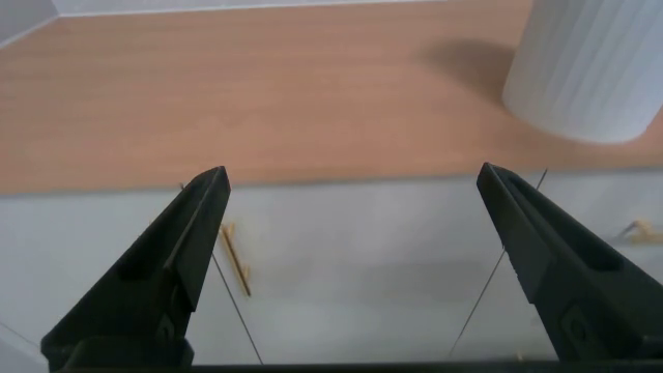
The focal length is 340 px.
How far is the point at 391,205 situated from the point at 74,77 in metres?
0.518

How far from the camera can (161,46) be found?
601mm

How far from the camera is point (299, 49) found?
0.580 metres

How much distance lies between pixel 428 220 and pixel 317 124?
6.94 inches

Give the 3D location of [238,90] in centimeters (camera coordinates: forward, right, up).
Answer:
(46.9, -12.7, 14.1)

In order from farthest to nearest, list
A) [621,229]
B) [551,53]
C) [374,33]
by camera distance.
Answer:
[374,33]
[621,229]
[551,53]

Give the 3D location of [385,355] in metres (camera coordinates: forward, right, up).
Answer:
(0.785, 0.132, -0.387)

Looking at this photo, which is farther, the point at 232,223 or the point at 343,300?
the point at 343,300

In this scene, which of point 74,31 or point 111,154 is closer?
point 111,154

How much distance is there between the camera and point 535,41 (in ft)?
1.140

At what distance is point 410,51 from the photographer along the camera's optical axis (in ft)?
1.862

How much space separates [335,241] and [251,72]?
289mm

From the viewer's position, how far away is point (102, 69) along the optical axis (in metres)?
0.529

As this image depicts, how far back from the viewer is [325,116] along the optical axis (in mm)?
413

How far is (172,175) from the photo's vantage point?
13.34 inches

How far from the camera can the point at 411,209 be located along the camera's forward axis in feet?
1.276

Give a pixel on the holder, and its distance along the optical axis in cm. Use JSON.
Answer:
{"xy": [585, 67], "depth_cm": 31.2}

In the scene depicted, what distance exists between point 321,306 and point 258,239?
218 millimetres
